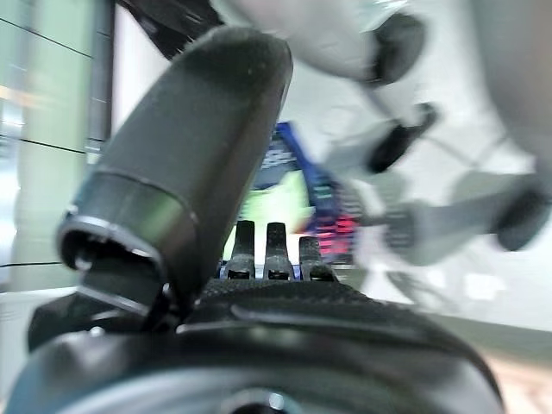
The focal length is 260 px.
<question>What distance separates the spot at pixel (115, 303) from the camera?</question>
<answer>1.9 in.</answer>
